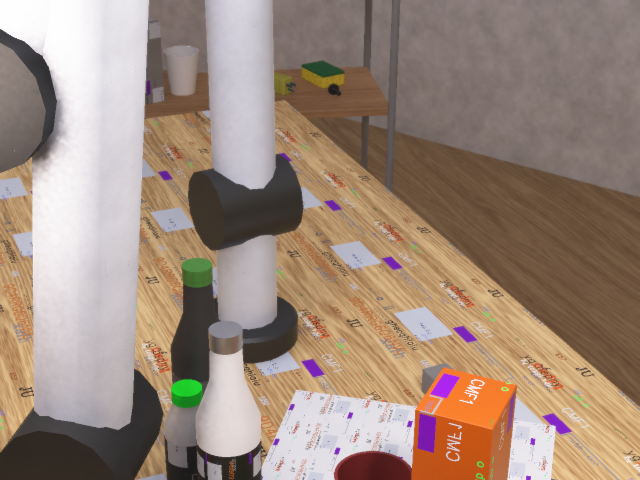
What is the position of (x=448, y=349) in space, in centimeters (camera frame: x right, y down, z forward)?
(15.8, 13.5, 144.9)

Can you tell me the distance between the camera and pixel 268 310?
1.42 meters

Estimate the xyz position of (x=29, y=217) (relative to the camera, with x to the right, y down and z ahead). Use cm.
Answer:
(-43.8, -3.4, 177.3)

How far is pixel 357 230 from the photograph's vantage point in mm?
1745

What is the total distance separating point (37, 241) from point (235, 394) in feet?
0.82

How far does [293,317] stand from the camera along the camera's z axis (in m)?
1.45

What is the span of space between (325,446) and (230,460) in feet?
0.73

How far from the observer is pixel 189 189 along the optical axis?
4.550ft

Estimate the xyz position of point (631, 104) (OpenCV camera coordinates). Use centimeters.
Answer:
(88.8, -38.6, 335.5)

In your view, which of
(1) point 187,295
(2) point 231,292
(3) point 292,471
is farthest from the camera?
(2) point 231,292

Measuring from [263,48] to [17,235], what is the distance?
0.61 m

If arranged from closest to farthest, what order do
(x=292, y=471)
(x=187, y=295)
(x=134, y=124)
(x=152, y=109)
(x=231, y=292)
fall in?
(x=134, y=124) < (x=187, y=295) < (x=292, y=471) < (x=231, y=292) < (x=152, y=109)

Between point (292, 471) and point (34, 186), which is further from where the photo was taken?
point (292, 471)

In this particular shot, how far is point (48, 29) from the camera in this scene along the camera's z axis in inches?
31.80

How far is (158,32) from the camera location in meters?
2.36

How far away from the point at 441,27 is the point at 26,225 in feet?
7.08

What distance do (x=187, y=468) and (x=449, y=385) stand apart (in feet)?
0.98

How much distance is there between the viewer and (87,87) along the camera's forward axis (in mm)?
820

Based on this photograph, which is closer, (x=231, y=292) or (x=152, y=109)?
(x=231, y=292)

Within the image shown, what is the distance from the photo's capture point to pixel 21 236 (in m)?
1.72

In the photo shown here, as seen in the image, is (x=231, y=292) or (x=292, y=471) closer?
(x=292, y=471)

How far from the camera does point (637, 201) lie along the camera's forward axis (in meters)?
3.42

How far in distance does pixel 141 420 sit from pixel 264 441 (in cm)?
29.2
